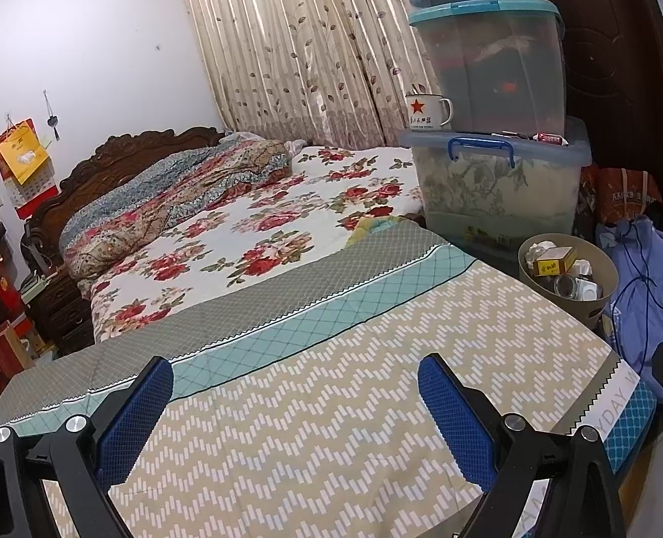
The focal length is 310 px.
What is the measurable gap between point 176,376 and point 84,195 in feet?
6.526

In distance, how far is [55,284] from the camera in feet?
4.115

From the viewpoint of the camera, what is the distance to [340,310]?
0.453 metres

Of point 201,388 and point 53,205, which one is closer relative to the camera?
point 201,388

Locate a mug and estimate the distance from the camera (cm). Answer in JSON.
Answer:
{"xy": [425, 113], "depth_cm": 61.0}

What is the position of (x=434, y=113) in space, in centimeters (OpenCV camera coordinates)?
(24.1, -35.0, 60.7)

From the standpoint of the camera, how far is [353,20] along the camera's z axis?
1.089 meters

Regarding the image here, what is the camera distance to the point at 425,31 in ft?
1.686

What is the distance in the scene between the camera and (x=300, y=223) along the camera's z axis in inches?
37.24

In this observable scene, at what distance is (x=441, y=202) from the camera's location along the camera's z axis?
714 mm

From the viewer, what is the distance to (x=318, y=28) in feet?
4.041

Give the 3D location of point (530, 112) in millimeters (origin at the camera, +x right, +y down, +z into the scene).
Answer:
(429, -326, 487)

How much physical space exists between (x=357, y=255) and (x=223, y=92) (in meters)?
2.156

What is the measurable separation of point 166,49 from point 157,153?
903mm

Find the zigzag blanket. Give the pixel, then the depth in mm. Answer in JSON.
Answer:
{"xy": [305, 441], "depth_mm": 273}

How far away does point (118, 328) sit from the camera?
64.5cm

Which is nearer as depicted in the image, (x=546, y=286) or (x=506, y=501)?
(x=506, y=501)

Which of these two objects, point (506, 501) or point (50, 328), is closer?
point (506, 501)

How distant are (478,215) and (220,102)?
2.251 meters
